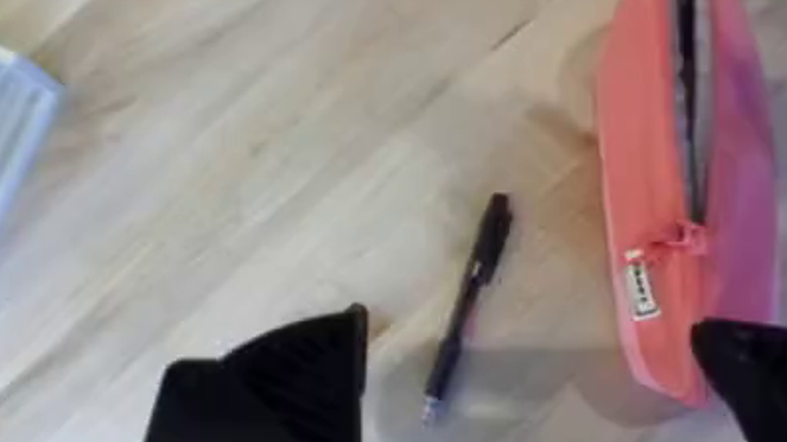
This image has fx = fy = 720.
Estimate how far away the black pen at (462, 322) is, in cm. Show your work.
Physical size ~ 14.2 cm
Edge pixels: (430, 422), (505, 195)
Size in pixels = sqrt((505 - 430)**2 + (422 - 195)**2) = 239 px
Distance = focal length * physical size / size in pixels = 720 * 14.2 / 239 = 42.8 cm
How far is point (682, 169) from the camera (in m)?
0.33
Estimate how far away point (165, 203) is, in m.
0.48
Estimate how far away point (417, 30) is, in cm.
47.0
